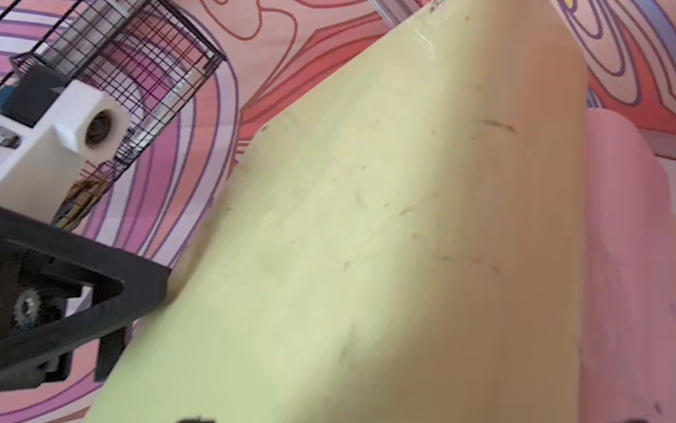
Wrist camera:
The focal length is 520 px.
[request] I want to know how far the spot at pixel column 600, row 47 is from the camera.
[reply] About 38.0 centimetres.
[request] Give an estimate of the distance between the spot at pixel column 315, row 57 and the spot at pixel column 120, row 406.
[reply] About 49.2 centimetres.
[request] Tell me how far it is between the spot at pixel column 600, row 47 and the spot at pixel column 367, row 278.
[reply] About 35.1 centimetres.
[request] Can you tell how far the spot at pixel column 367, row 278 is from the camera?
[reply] About 12.8 centimetres.
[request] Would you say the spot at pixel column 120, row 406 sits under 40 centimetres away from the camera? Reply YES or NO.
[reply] YES.
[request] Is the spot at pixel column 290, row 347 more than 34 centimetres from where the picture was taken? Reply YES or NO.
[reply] NO.
